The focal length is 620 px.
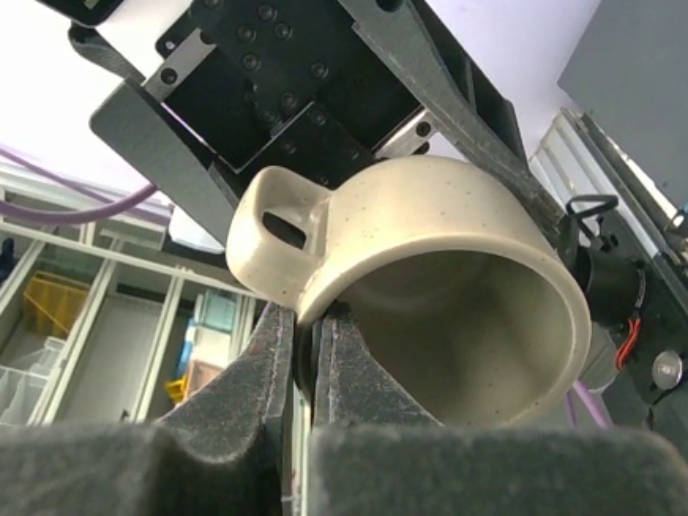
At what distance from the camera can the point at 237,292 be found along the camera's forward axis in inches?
115.47

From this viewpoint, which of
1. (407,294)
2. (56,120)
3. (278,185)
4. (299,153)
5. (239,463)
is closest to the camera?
(239,463)

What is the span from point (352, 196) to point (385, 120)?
9.4 cm

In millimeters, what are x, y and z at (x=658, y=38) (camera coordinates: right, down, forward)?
(279, -194, 537)

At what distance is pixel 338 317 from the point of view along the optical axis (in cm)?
12.8

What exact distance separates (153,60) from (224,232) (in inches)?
2.78

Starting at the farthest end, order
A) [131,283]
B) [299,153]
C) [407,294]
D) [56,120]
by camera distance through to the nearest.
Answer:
[131,283] > [56,120] > [299,153] > [407,294]

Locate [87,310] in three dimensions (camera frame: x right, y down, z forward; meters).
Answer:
(-1.061, 0.215, 2.558)

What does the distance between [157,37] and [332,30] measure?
2.41 inches

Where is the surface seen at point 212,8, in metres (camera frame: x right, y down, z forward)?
(-0.043, -0.082, 0.200)

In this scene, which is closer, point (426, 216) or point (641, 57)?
point (426, 216)

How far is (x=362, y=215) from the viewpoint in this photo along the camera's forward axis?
13.2cm

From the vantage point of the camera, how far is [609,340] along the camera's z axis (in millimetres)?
566

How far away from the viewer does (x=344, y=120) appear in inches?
8.82

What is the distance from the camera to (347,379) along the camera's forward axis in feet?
0.311

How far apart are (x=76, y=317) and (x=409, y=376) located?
2662mm

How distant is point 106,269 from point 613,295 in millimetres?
2549

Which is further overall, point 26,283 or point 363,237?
point 26,283

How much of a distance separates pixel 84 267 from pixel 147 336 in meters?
0.457

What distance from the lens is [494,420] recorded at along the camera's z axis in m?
0.156

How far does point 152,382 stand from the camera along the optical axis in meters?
2.416

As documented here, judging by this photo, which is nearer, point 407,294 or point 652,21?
point 407,294

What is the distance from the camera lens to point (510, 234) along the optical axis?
12.4 centimetres
